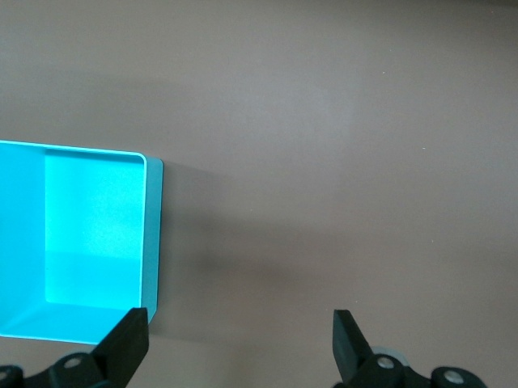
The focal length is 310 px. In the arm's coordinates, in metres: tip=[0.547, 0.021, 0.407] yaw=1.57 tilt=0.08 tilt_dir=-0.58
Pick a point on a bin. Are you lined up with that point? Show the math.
Bin: pixel (150, 242)
Where the gripper would land: (265, 196)
Error right in the image ≈ -0.197 m
Error up in the image ≈ -0.068 m
Image right, in the arm's axes = (cos(yaw), sin(yaw)) = (cos(1.57), sin(1.57)) = (0.001, 1.000)
Image up, in the arm's axes = (-sin(yaw), cos(yaw)) = (-1.000, 0.001)
Move = error right * image right + error up * image up = -0.197 * (0.001, 1.000) + (-0.068) * (-1.000, 0.001) = (0.068, -0.197) m
New position = tip + move = (0.547, 0.021) + (0.068, -0.197) = (0.615, -0.176) m
Length of the move = sqrt(0.068^2 + (-0.197)^2) = 0.208 m
Lined up (within 0.02 m)? 0.208 >= 0.02, so no
